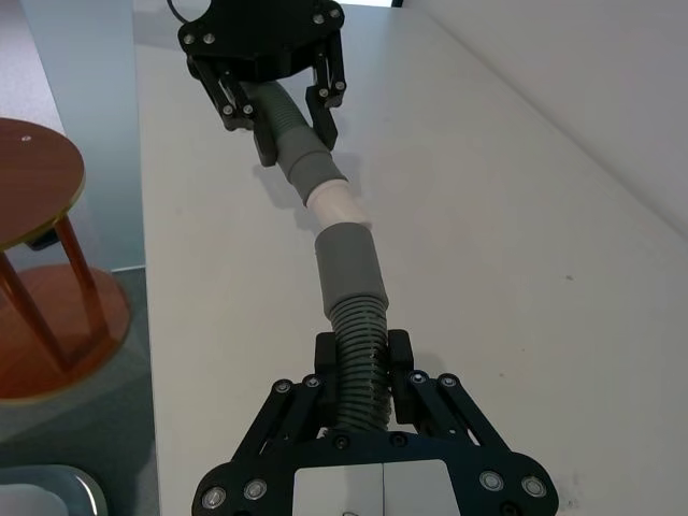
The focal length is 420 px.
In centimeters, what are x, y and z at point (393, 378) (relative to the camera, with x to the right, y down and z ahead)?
(1.7, 4.3, 15.1)

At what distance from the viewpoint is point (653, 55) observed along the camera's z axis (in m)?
0.442

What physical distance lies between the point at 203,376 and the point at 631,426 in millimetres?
256

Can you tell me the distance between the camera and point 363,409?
14.4cm

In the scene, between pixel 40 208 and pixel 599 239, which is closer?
pixel 599 239

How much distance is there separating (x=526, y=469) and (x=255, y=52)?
0.207 metres

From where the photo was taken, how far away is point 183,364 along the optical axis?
234 millimetres

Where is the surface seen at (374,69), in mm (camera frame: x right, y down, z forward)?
(36, -241, 536)

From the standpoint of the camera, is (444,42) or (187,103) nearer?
(187,103)

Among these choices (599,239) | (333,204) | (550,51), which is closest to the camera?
(333,204)

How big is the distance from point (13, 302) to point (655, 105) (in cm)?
95.1

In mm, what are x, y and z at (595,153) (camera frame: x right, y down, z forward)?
(295, -124, 496)

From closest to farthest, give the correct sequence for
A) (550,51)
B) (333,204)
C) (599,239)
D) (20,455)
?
(333,204) < (599,239) < (550,51) < (20,455)

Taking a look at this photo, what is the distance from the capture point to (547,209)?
39.8cm

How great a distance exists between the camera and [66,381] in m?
0.834

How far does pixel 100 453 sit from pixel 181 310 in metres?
0.752

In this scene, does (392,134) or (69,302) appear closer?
(392,134)

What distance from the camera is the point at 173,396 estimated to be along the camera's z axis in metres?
0.221

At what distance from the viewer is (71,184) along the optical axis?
638mm

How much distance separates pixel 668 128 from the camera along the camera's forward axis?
44.8cm

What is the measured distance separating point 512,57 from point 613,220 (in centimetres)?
31.5

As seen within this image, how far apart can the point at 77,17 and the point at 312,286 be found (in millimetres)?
684

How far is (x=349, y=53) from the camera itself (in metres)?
0.559
